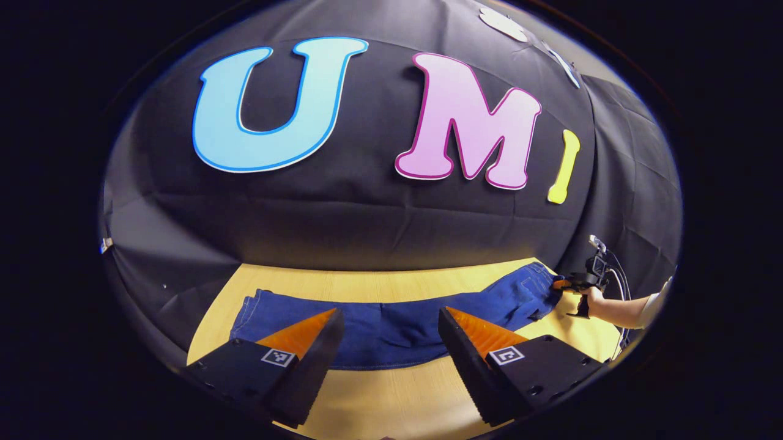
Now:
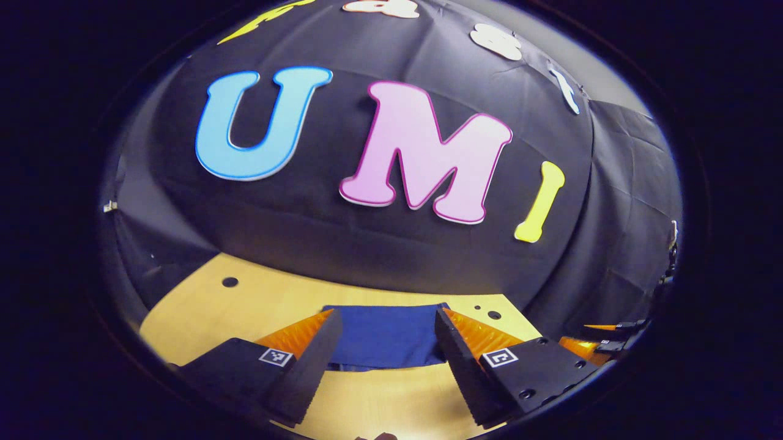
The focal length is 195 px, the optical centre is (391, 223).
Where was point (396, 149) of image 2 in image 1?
[451, 119]
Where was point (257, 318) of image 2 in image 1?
hidden
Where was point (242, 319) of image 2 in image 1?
hidden
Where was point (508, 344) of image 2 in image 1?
on the gripper
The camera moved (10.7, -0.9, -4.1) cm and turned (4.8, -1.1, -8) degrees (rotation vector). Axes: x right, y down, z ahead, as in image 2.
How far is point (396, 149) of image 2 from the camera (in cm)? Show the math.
In image 1: (451, 119)
Lens distortion: too large to triangulate
Depth ~ 30.2 cm
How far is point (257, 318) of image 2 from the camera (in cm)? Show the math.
In image 1: hidden, so can't triangulate
Depth ~ 24.0 cm
